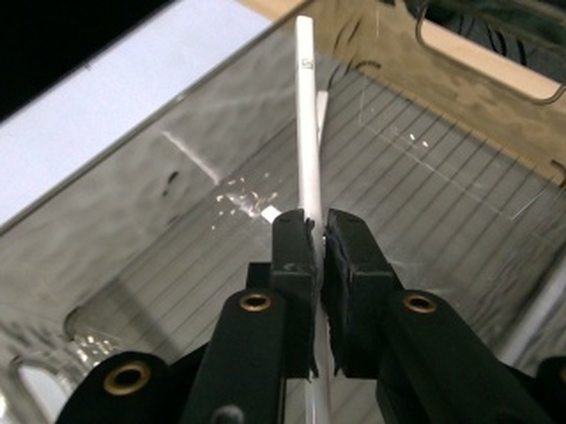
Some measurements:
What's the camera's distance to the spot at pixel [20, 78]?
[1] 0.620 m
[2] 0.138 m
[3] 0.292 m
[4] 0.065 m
3

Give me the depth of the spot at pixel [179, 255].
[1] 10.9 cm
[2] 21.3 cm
2

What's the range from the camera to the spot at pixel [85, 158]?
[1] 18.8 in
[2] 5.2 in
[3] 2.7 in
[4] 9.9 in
4

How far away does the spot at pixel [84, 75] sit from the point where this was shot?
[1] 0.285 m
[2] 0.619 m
1

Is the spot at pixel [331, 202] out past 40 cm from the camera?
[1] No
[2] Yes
1

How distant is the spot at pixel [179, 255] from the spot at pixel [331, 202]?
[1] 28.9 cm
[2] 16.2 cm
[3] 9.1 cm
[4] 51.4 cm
3

